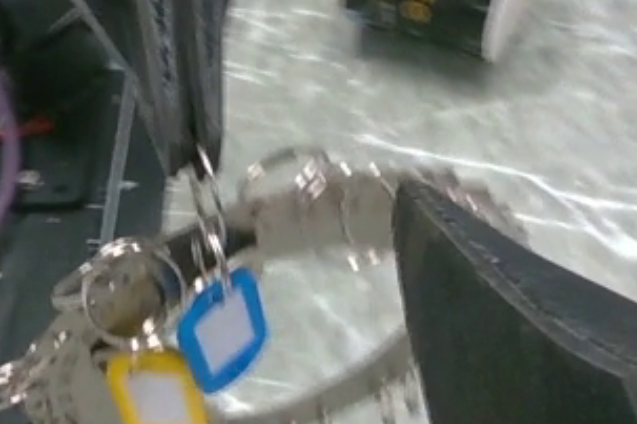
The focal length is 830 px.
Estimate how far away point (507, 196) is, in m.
0.478
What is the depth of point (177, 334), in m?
0.179
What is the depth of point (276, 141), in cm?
52.9
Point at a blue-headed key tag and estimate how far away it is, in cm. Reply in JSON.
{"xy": [225, 330], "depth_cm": 18.1}
